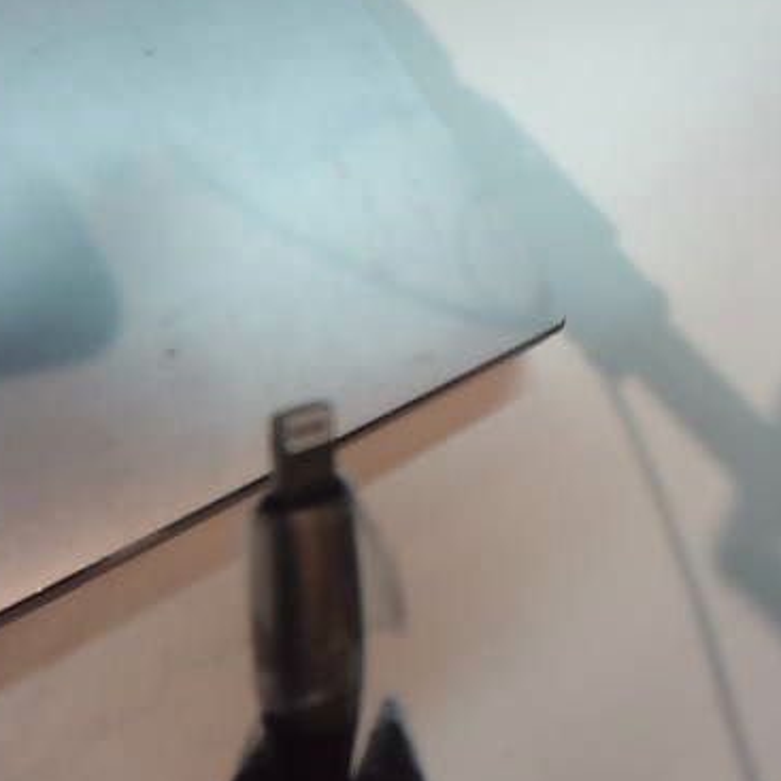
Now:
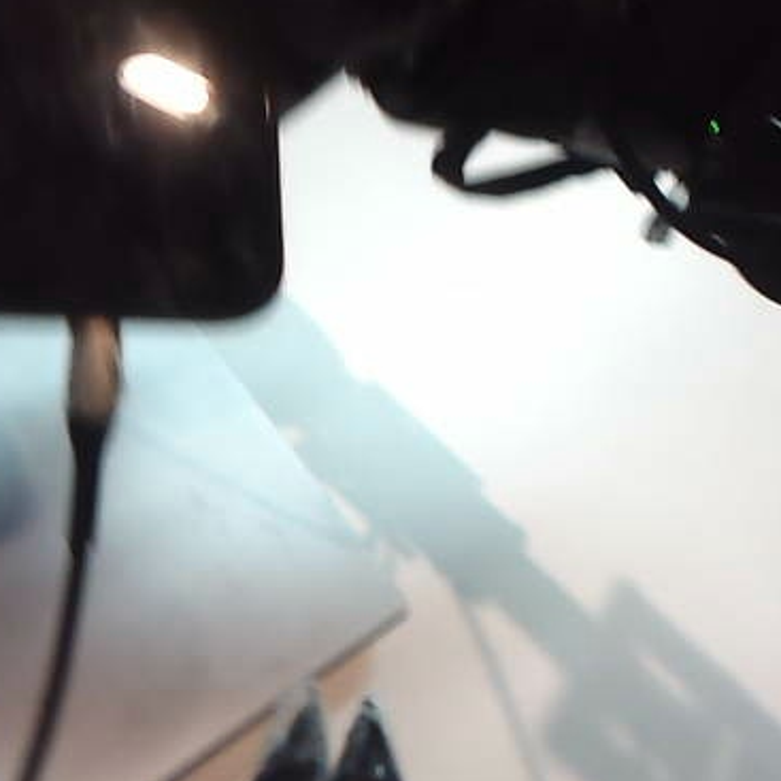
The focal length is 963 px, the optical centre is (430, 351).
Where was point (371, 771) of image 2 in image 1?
on the gripper
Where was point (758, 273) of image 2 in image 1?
moved
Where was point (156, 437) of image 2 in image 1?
[296, 94]
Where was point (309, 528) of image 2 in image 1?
[463, 224]
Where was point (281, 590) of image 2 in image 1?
[431, 286]
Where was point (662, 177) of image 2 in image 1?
out of view
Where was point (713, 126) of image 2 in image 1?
out of view
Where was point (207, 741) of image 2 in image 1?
[348, 431]
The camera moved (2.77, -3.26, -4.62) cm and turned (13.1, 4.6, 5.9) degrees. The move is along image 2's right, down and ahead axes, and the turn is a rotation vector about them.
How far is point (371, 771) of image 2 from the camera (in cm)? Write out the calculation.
Same point in image 1: it moves with the camera, so can't triangulate
Depth by eye ≈ 8.4 cm
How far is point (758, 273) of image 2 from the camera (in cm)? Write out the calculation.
Same point in image 1: it moved, so can't triangulate
Depth by eye ≈ 27.5 cm
